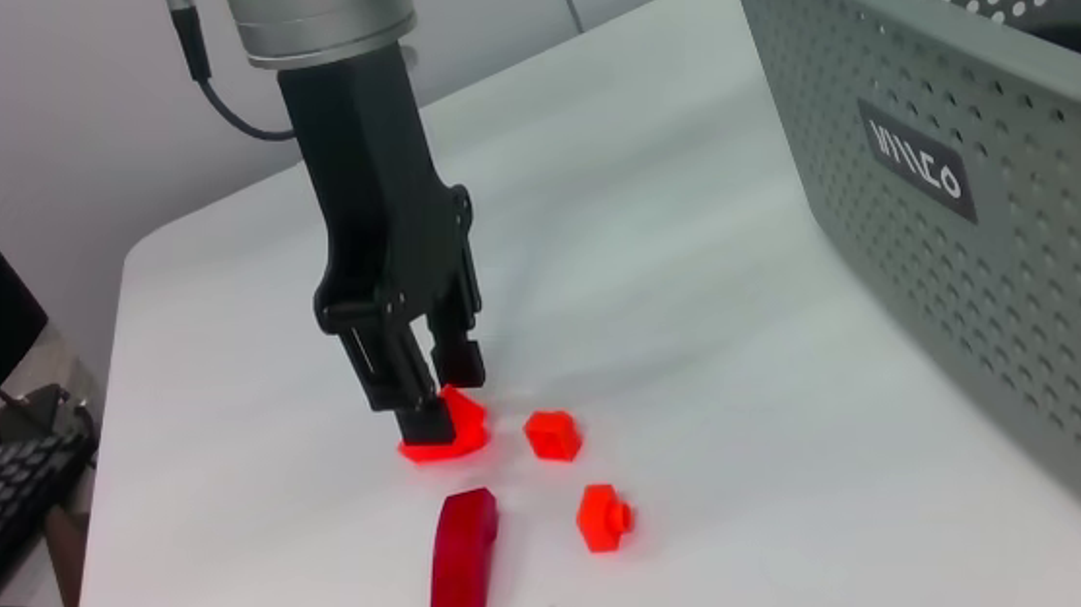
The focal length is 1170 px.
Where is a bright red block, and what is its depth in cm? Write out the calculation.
Position in the image: (466, 530)
Edges: (433, 553), (492, 561)
Size in pixels = sqrt((492 - 433)^2 + (561 - 553)^2) = 60 px
Real size: about 2.0 cm
Distance from the camera = focal length * real size / size in pixels = 1170 * 2.0 / 60 = 39.0 cm
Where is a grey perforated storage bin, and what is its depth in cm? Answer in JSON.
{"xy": [1023, 194], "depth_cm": 27.3}
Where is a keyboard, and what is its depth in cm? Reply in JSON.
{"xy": [32, 476], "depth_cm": 90.3}
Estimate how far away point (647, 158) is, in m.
0.59
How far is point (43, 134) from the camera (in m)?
0.72
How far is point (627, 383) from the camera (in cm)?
44.8
